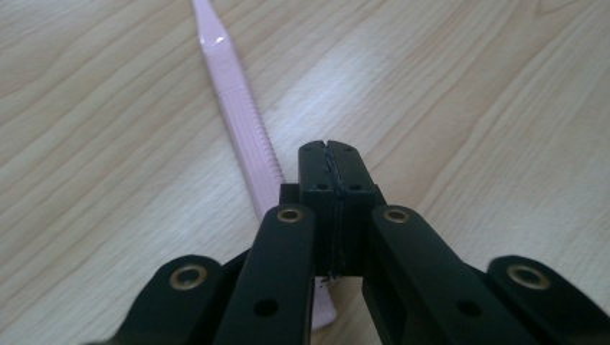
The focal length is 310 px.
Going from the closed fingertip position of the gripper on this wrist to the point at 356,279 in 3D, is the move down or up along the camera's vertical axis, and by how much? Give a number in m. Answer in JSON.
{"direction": "down", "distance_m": 0.033}

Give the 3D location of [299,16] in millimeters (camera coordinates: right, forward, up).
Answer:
(-2, 140, 70)

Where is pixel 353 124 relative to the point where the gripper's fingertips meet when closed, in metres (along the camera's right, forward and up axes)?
(0.010, 0.014, 0.021)

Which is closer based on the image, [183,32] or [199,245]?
[199,245]

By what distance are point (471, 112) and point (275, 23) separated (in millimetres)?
93

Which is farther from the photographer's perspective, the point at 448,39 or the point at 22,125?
the point at 448,39

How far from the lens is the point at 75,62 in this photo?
0.398 ft

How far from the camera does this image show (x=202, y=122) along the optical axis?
119 millimetres

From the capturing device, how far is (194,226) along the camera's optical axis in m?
0.11

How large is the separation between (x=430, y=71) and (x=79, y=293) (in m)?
0.16

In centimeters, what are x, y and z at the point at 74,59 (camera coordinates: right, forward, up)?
(-9.1, 12.2, 4.5)

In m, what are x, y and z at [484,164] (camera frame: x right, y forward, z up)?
(0.073, 0.126, 0.003)

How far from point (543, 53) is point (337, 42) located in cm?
10.0

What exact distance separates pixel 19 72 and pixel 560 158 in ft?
0.72

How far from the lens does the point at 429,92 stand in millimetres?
135

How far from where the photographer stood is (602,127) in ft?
0.45

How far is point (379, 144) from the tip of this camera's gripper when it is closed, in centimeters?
2.7

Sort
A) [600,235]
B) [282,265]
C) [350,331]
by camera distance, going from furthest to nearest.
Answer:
[600,235] > [350,331] > [282,265]

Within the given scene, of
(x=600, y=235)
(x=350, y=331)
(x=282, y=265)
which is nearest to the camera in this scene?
(x=282, y=265)

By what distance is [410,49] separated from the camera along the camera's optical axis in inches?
5.54

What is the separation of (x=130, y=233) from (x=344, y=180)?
0.07 metres

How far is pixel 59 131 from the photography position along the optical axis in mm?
112

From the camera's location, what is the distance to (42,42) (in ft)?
0.40

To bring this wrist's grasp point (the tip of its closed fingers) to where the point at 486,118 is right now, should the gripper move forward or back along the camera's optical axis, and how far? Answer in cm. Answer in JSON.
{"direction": "forward", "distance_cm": 2.2}

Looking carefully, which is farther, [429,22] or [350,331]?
[429,22]

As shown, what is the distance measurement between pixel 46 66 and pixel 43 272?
78 mm

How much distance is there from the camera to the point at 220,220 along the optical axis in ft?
0.36
